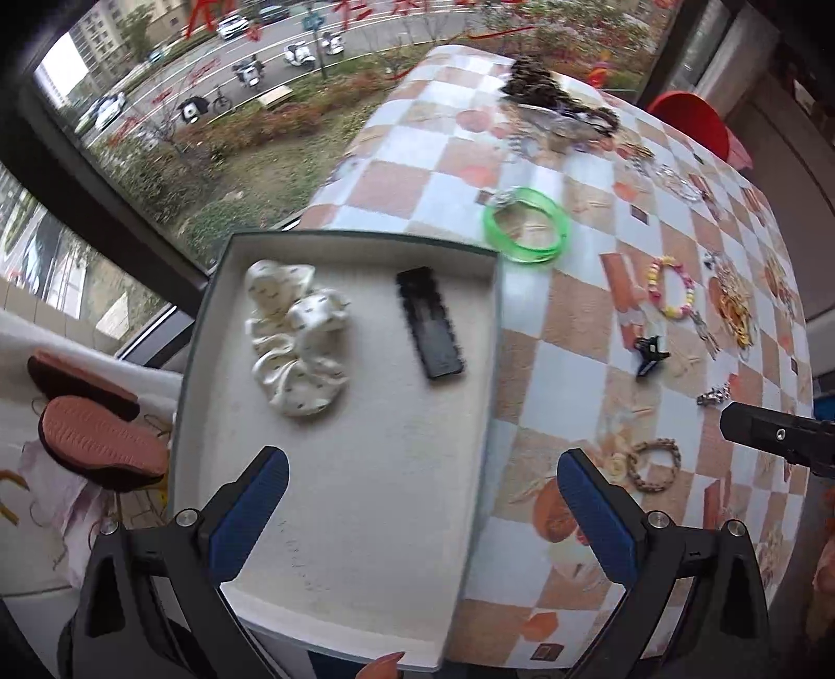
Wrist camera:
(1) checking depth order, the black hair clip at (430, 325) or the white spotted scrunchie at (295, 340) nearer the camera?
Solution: The white spotted scrunchie
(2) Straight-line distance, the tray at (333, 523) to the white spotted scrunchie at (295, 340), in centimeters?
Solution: 12.6 cm
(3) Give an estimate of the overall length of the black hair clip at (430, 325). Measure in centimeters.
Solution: 8.3 cm
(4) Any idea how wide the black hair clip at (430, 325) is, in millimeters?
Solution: 29 mm
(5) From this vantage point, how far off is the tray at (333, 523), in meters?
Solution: 0.196 m
